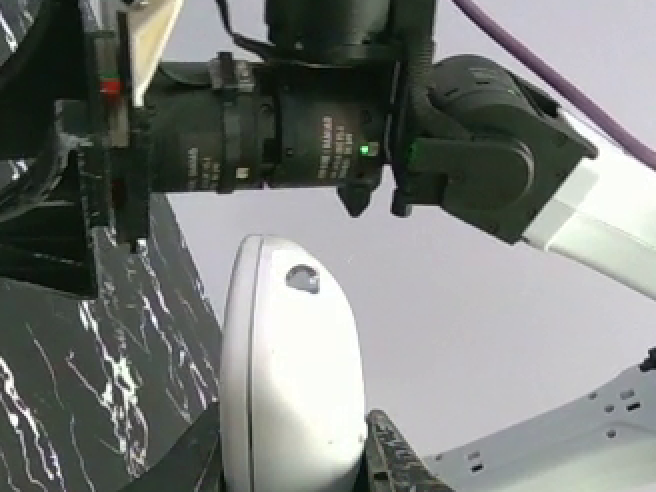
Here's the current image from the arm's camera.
distance camera to pixel (285, 73): 34.0 cm.
d(pixel (269, 209), pixel (641, 347)): 40.7 cm.
closer one (pixel (225, 127), pixel (641, 347)): Pixel (225, 127).
pixel (69, 29) z-depth: 33.8 cm.
pixel (319, 381) / pixel (225, 127) distance: 24.2 cm.
farther object (pixel (485, 251) | pixel (319, 381)): Pixel (485, 251).
pixel (269, 209) distance from viewpoint: 82.8 cm.
estimated 3D distance, pixel (285, 73) to pixel (69, 29): 9.4 cm.
